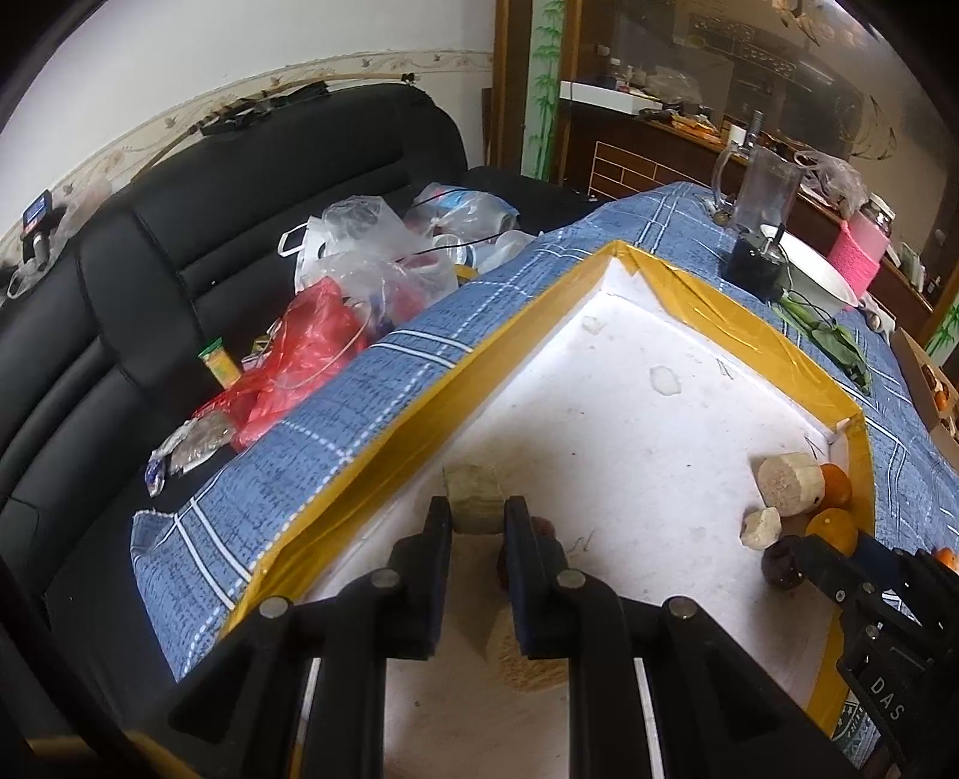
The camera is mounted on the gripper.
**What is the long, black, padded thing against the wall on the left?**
It is a black sofa.

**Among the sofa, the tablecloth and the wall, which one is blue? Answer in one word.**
Tablecloth

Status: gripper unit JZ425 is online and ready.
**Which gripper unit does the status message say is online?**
Unit JZ425

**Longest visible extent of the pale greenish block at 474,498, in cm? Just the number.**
2.4

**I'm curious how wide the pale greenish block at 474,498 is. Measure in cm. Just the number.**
1.7

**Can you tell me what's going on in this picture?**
A black gripper holds a small pale block over a shallow white tray with yellow-taped edges, in a cluttered room.

